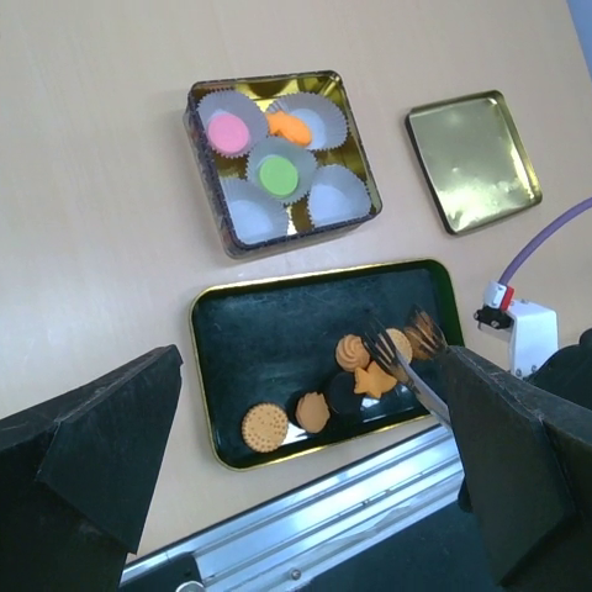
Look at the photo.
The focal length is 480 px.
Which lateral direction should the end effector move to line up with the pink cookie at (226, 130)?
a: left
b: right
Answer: a
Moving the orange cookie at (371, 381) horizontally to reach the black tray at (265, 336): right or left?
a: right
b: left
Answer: b
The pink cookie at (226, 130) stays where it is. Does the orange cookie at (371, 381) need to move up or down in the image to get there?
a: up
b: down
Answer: a
